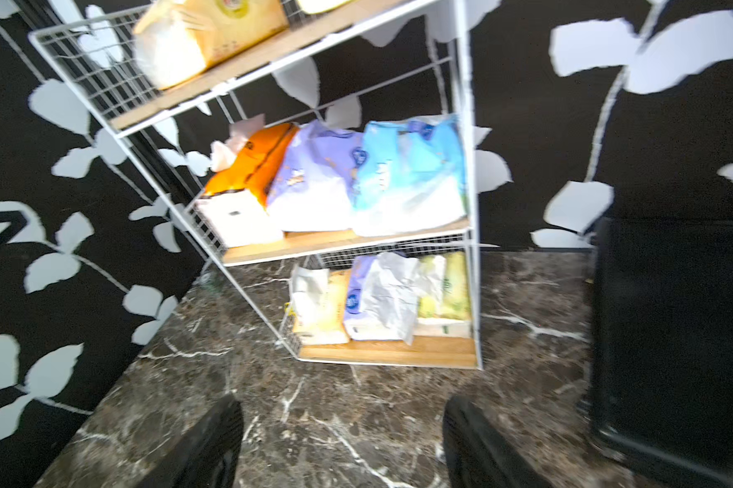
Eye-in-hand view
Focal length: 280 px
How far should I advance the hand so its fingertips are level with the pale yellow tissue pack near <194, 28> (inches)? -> The forward distance from the fingertips along the tool axis to the pale yellow tissue pack near <194, 28> is 9.0 in.
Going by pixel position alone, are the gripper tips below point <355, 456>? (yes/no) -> No.
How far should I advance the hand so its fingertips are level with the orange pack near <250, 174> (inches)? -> The forward distance from the fingertips along the tool axis to the orange pack near <250, 174> is 9.9 in.
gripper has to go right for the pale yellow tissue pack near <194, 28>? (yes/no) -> No
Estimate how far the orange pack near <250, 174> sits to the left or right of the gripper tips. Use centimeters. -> Lining my fingers up with the orange pack near <250, 174> takes a sideways move of 10.3 cm to the left.
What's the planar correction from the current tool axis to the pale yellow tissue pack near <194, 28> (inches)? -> The alignment correction needed for the pale yellow tissue pack near <194, 28> in the gripper's frame is 4.9 in to the left and 5.4 in up.
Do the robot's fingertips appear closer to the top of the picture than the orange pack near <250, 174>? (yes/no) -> No.
